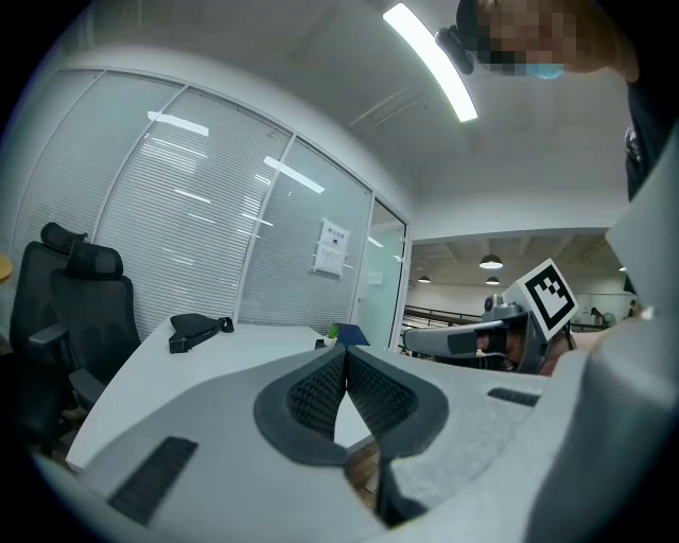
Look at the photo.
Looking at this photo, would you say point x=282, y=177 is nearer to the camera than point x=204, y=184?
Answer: no
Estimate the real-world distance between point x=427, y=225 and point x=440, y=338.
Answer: 2.58 m
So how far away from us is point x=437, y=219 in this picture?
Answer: 2.17 m
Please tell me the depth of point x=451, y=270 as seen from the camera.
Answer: 4.74 m
